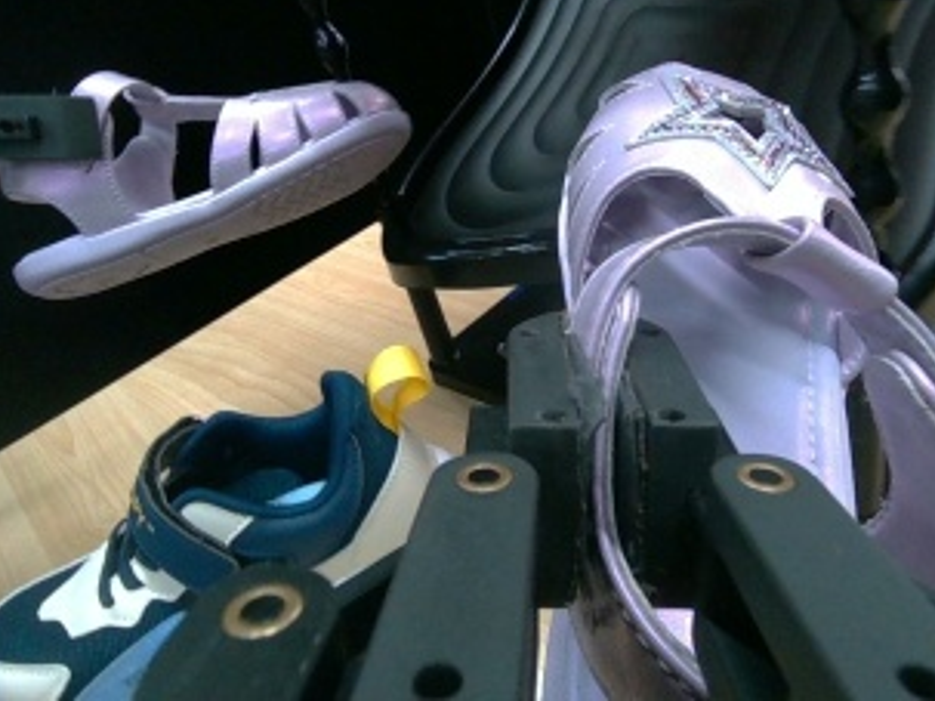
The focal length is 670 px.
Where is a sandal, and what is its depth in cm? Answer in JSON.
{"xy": [313, 137], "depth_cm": 26.5}
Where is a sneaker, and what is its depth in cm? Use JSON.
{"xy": [316, 504], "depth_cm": 24.5}
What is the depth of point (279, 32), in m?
1.101
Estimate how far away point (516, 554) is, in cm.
6.1
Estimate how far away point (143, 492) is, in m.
0.249
